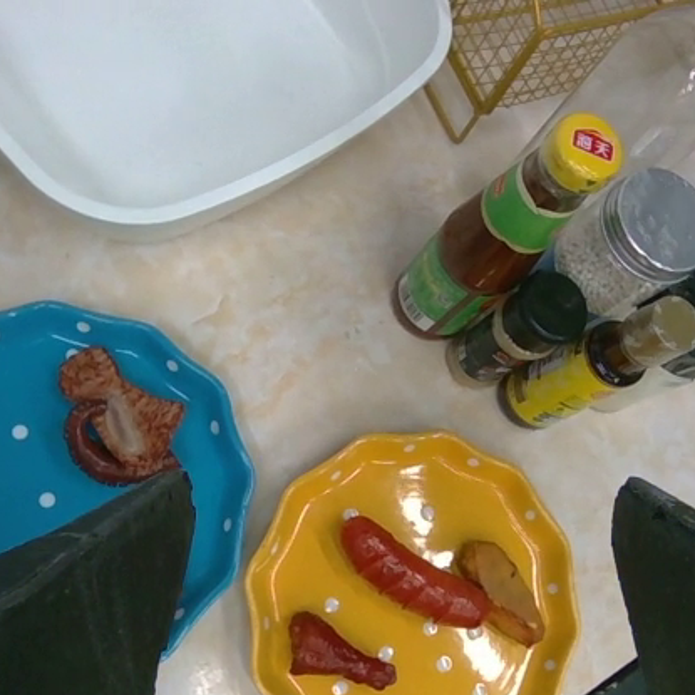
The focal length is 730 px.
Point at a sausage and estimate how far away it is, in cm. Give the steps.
Position in the image: (411, 581)
Edges: (342, 535), (481, 623)
Size in pixels = √((481 − 342)² + (623 − 535)²) = 165 px
Physical size ≈ 9.1 cm
Distance from the camera = focal length × physical size / size in pixels = 730 × 9.1 / 165 = 40.3 cm
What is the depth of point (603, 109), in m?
0.348
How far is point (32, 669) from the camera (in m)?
0.086
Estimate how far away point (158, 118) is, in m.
0.444
